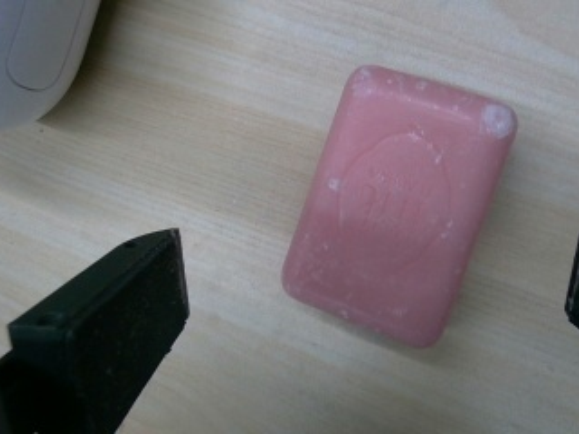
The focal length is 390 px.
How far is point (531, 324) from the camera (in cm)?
13.8
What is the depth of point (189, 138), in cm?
16.2
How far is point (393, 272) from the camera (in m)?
0.116
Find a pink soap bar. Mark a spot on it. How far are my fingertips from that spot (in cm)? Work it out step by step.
Where the fingertips would meet: at (372, 239), depth ≈ 11.2 cm
Pink soap bar: at (420, 140), depth ≈ 11.4 cm
Ahead = object depth - fingertip depth = 11.4 - 11.2 = 0.2 cm
Right of the fingertips ≈ 1.4 cm
Down from the fingertips ≈ -2.9 cm
Distance = sqrt(ahead^2 + right^2 + down^2) = sqrt(0.2^2 + 1.4^2 + (-2.9)^2) = 3.2 cm
